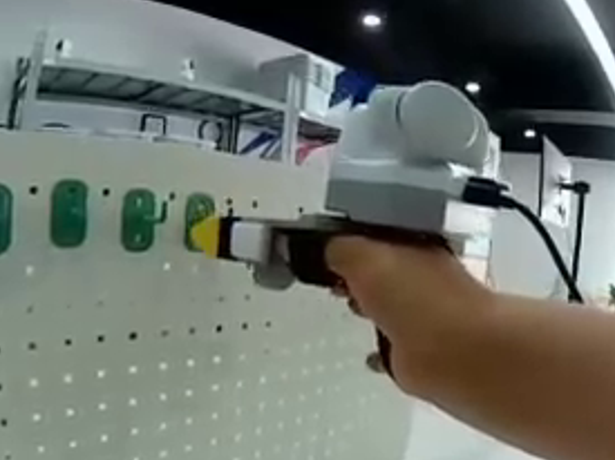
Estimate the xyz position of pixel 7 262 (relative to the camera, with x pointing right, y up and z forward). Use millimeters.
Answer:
(-189, -10, 258)

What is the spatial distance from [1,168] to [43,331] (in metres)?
0.113

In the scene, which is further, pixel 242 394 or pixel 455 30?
pixel 455 30

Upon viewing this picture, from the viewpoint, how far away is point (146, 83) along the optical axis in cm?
234.7

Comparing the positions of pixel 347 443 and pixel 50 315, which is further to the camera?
pixel 347 443

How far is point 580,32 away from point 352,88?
2055mm

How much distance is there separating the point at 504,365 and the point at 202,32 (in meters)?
3.340

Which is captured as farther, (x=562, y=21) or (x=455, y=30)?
(x=455, y=30)

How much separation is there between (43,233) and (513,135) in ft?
19.654

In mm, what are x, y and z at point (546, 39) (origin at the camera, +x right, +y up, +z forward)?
(1939, 1709, 3372)

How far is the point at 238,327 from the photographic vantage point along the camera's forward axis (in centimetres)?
38.9

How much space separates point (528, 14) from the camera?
306.9 centimetres

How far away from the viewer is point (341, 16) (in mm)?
3555

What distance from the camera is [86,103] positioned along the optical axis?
252.6cm

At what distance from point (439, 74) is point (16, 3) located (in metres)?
3.779

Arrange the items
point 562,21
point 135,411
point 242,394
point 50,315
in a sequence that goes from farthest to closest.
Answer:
point 562,21
point 242,394
point 135,411
point 50,315

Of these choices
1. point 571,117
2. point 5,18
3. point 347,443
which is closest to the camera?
point 347,443

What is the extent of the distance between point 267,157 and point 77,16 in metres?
1.613

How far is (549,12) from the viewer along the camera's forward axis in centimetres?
294.3

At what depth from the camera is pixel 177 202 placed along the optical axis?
343mm

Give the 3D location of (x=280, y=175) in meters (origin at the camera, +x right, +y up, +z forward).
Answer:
(-0.023, 0.048, 0.410)

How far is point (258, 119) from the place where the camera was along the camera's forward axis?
3.213 metres

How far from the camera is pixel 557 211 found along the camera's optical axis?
6.690 ft
